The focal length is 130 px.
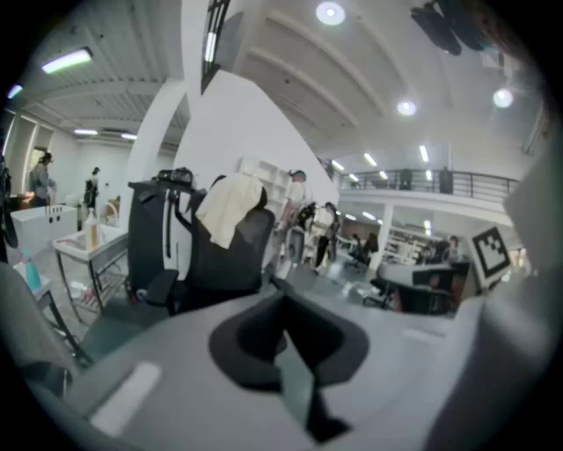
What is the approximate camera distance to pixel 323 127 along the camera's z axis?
5.38 meters

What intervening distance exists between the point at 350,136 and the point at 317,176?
3.97 meters

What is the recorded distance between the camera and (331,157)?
230.92 inches

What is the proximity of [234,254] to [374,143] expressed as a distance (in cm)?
643.0

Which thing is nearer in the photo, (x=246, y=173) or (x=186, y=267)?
(x=186, y=267)

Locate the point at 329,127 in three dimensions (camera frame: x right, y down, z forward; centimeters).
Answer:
(229.9, -472.4, 527.2)

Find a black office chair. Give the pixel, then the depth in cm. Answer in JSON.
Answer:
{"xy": [220, 256], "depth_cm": 71.5}

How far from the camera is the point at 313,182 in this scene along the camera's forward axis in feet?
10.24

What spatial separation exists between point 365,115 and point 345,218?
494.8 cm

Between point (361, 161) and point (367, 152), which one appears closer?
point (367, 152)

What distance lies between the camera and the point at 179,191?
34.73 inches

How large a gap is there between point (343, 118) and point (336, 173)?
2.60m

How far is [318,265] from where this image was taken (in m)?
2.76

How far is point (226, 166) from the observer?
2116 mm

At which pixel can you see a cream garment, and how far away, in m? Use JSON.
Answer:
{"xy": [231, 207], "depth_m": 0.717}

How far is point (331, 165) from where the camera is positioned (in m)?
5.85

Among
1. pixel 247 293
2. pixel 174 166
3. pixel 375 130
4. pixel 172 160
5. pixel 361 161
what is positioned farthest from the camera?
pixel 361 161

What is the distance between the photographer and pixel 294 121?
5136 millimetres

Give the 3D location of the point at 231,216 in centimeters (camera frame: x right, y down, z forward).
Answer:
(-28.0, -5.4, 72.0)

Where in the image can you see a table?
(89, 250)
